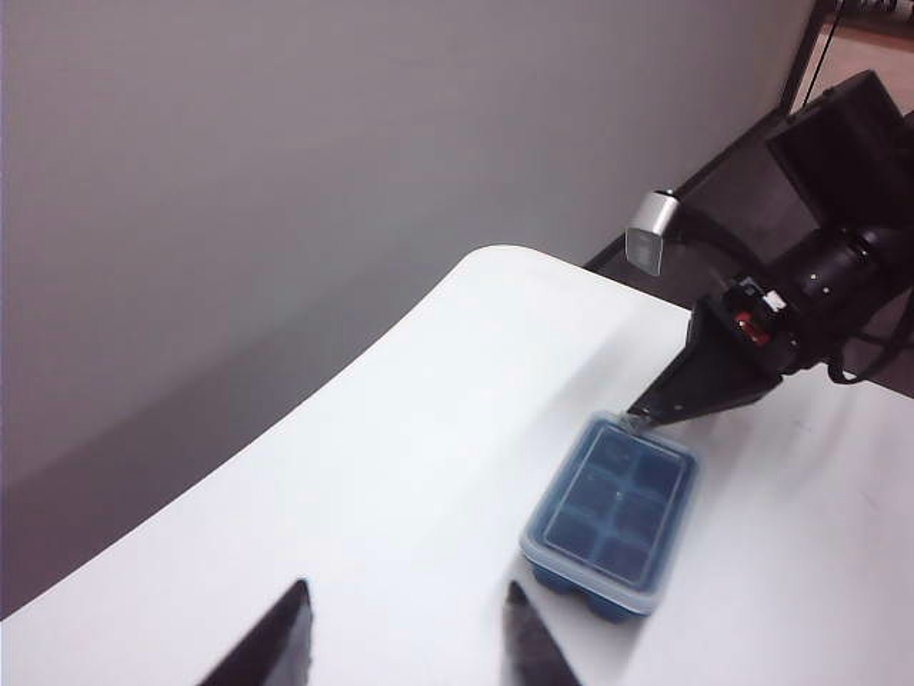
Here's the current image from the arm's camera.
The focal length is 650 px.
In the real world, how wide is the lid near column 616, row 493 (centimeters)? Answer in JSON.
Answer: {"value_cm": 6.6}
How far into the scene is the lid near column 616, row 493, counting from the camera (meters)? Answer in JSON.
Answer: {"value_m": 0.340}
